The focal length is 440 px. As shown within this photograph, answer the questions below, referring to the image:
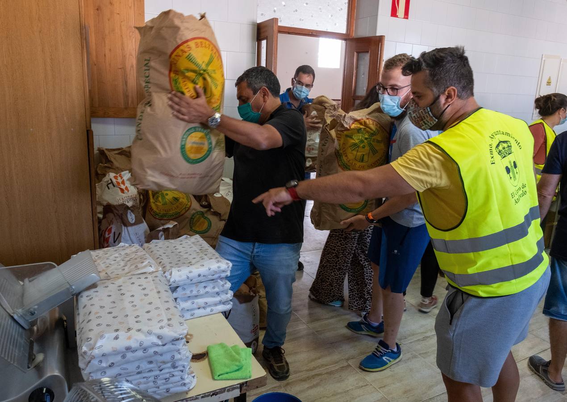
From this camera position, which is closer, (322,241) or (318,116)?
(318,116)

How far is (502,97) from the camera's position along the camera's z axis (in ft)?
18.3

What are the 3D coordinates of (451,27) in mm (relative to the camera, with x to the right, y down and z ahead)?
(1861, -1920, 4863)

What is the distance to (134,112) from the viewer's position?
3.35 m

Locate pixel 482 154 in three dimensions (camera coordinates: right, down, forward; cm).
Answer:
(59, -14, 130)

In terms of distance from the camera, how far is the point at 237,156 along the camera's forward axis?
2.10 m

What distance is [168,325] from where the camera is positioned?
107 centimetres

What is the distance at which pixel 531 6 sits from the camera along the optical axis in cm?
553

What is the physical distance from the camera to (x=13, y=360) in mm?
893

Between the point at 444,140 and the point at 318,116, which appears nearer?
the point at 444,140

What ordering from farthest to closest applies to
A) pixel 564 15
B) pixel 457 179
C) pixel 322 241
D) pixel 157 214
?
1. pixel 564 15
2. pixel 322 241
3. pixel 157 214
4. pixel 457 179

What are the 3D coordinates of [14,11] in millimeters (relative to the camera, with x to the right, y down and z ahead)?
(-1132, -794, 1841)

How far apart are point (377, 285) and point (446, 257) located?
126 centimetres

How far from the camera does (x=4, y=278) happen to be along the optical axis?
114 centimetres

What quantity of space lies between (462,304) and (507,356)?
336 millimetres

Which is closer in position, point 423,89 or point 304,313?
point 423,89

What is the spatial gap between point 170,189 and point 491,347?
1223 mm

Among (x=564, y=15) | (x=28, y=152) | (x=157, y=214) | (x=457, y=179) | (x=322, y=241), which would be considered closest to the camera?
(x=457, y=179)

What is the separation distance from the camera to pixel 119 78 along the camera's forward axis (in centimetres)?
329

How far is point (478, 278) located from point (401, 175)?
421 mm

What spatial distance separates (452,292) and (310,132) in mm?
1846

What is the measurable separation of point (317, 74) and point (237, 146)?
17.7 feet

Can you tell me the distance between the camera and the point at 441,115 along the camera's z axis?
4.77ft
